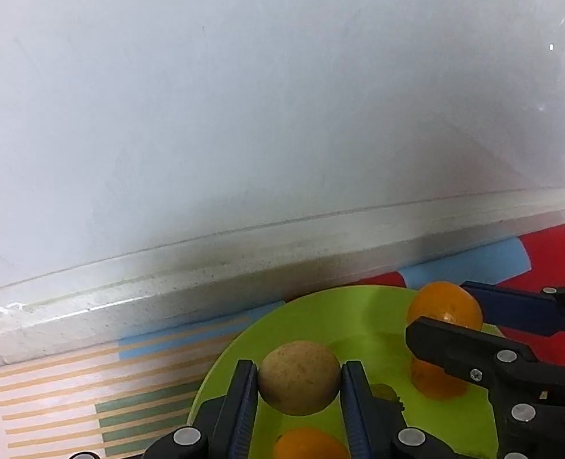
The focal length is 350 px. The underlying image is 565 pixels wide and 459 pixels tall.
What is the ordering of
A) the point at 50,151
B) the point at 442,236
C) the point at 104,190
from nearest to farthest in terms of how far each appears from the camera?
1. the point at 50,151
2. the point at 104,190
3. the point at 442,236

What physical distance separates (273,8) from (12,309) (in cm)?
19.9

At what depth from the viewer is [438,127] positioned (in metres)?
0.194

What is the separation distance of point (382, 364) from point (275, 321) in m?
0.068

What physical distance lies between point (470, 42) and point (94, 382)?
11.11 inches

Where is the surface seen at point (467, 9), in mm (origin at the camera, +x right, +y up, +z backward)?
(95, 122, -143)

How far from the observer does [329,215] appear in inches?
8.26

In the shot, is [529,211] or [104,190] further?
[529,211]

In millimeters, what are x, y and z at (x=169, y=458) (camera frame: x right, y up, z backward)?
(-25, -48, -61)

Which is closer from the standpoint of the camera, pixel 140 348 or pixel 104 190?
pixel 104 190

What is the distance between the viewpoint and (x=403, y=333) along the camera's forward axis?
199mm

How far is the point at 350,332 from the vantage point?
0.650ft

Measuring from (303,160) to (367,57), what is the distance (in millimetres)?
62

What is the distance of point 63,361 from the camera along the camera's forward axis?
0.542 feet

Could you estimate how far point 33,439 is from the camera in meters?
0.134

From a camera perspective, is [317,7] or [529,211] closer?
[317,7]

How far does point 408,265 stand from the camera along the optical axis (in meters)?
0.244

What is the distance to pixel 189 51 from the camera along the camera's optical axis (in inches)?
4.82

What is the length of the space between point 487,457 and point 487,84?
8.82 inches

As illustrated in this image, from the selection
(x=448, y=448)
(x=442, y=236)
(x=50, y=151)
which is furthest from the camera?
(x=442, y=236)

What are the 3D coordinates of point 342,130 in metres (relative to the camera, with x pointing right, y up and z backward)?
(0.030, 0.051, -0.174)

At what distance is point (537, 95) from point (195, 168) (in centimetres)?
24.5

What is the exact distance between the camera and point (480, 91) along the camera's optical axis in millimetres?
184
